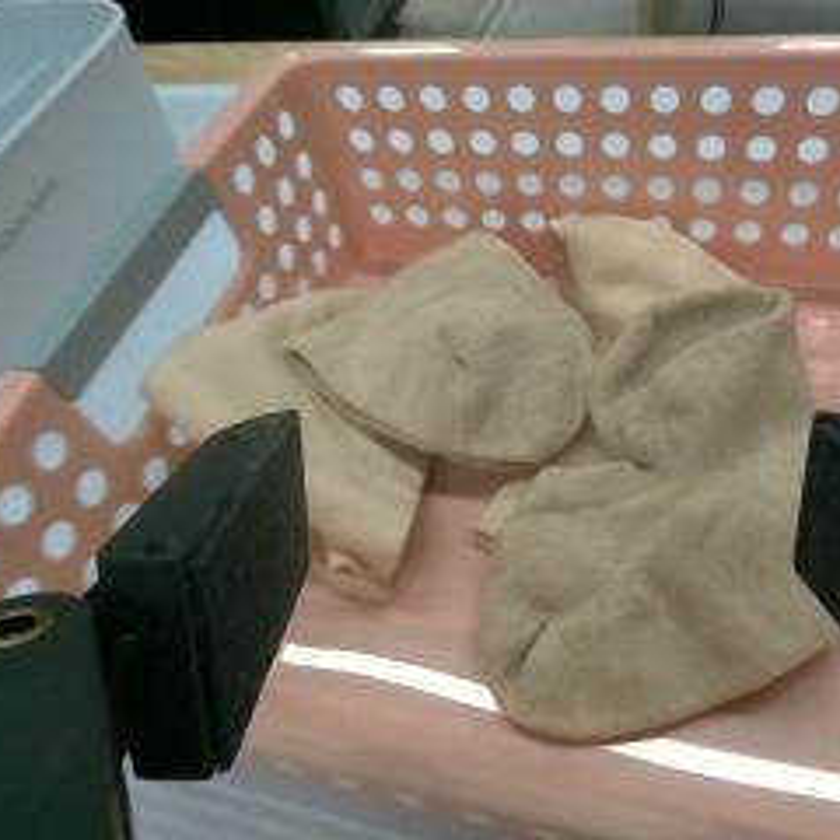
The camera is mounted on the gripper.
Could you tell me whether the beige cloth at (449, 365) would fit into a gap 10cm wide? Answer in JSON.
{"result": true}
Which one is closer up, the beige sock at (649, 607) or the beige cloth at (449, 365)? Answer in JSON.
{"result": "beige sock"}
